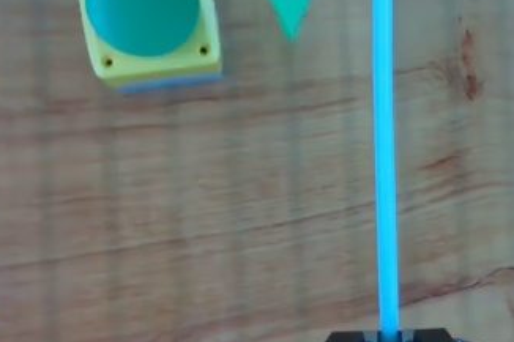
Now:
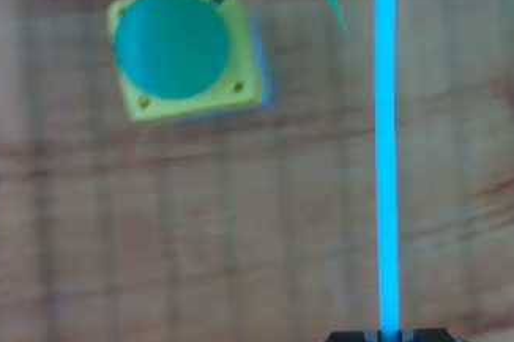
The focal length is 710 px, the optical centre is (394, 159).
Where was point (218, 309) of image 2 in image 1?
[163, 280]
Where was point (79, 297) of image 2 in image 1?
[15, 268]
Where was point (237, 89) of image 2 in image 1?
[203, 51]
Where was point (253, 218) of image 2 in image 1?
[201, 189]
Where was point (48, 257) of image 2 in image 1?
out of view
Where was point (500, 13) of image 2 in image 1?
[441, 2]
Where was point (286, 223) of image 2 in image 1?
[235, 194]
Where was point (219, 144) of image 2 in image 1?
[169, 114]
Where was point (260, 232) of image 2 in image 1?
[209, 203]
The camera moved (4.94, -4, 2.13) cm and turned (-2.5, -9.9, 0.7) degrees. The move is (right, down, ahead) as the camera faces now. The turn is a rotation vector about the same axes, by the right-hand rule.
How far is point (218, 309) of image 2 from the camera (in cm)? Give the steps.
Same point in image 1: (163, 280)
Lens distortion: small
With the camera's turn undone = (163, 280) rotated by (2.5, 9.9, -0.7) degrees = (295, 246)
Parallax in x = 295 - 218 = 77 px
Pixels from centre = 295 - 394 = -99 px
Depth = (focal length · move right - pixels from centre · move ahead) / parallax = (710 · 4.94 - (-99) · 2.13) / 77 = (3507.4 - (-210.87)) / 77 = 3718.27 / 77 = 48.3 cm
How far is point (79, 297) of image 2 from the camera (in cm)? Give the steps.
Same point in image 1: (15, 268)
Lens distortion: small
With the camera's turn undone = (15, 268) rotated by (2.5, 9.9, -0.7) degrees = (163, 233)
Parallax in x = 163 - 79 = 84 px
Pixels from centre = 163 - 394 = -231 px
Depth = (focal length · move right - pixels from centre · move ahead) / parallax = (710 · 4.94 - (-231) · 2.13) / 84 = (3507.4 - (-492.03)) / 84 = 3999.43 / 84 = 47.6 cm
